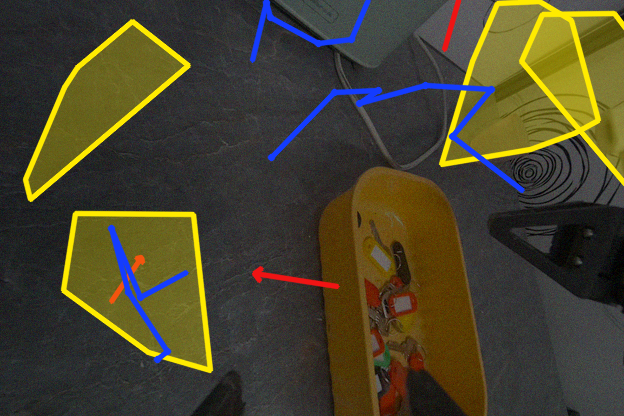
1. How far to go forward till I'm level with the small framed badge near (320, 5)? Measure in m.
0.277
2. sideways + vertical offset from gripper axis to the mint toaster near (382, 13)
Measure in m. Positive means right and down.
(0.059, -0.137)
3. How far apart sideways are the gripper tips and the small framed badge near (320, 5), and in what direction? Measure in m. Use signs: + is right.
-0.004
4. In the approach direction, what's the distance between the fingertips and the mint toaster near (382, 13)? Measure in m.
0.280
